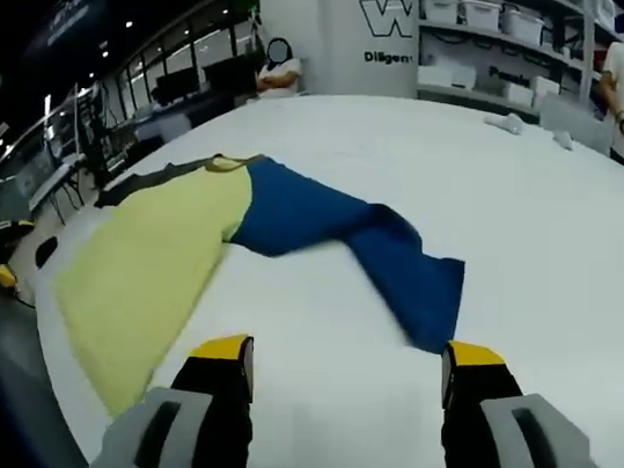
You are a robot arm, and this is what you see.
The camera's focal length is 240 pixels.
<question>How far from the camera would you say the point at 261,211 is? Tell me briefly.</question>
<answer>The point at 261,211 is at a depth of 0.29 m.</answer>
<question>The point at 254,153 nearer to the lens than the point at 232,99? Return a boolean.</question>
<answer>true</answer>
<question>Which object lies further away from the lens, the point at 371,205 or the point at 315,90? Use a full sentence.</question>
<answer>Between the point at 315,90 and the point at 371,205, the one that lies farther from the camera is the point at 315,90.</answer>
